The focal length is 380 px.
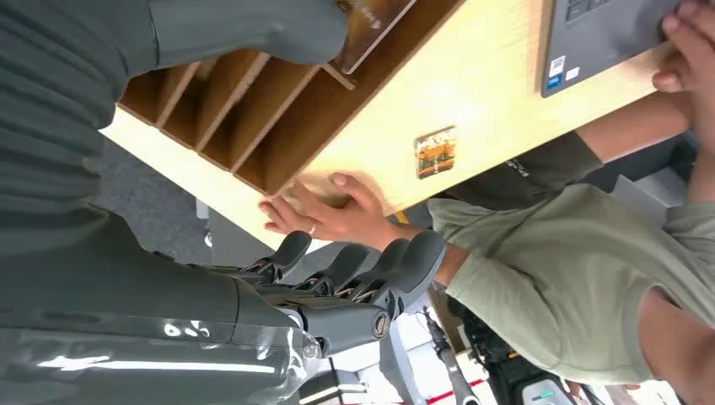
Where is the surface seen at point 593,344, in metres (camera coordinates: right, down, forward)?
(0.354, 0.216, 0.562)

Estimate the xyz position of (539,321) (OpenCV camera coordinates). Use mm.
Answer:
(282, 188, 584)

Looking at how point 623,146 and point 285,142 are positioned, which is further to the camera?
point 623,146

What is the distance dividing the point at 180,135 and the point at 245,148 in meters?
0.044

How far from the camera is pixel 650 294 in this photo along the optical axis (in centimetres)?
55.8

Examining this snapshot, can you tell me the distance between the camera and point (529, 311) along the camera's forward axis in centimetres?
58.8

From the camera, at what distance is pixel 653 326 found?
1.765ft

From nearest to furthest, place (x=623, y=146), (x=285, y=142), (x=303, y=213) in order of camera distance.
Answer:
(x=285, y=142) < (x=303, y=213) < (x=623, y=146)

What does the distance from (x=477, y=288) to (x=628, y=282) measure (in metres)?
0.221

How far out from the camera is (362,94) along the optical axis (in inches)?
8.64

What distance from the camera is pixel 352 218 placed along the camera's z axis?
518 mm

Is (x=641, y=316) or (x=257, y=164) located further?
(x=641, y=316)

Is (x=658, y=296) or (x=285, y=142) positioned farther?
(x=658, y=296)

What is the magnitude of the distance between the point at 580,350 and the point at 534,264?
14.7 cm

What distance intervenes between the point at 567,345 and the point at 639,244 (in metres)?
0.199

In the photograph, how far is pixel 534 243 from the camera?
2.239 feet

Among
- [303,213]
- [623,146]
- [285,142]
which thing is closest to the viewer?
[285,142]

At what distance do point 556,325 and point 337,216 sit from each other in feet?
1.257

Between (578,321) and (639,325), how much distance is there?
0.260ft

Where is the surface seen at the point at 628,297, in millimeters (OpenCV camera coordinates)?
(402, 143, 555)

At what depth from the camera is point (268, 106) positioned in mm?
244

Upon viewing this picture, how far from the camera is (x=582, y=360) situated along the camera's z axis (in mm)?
567

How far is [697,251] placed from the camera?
588 millimetres
